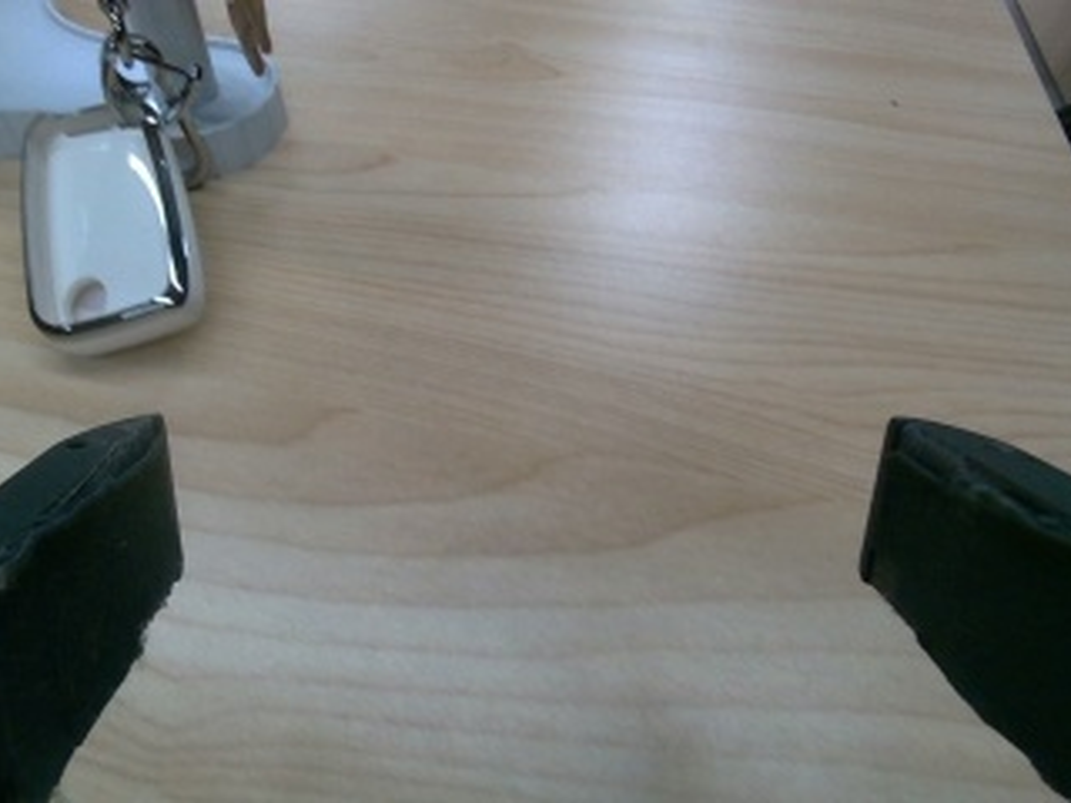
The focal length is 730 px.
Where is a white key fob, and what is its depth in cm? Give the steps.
Location: (108, 225)
Edges: (26, 238), (192, 221)
Size in the image = sqrt((192 - 26)^2 + (238 - 221)^2) = 167 px
True size ≈ 4.2 cm
Depth = focal length * true size / size in the image = 730 * 4.2 / 167 = 18.4 cm
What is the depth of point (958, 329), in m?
0.19
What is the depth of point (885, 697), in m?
0.14
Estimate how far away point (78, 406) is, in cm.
17.2
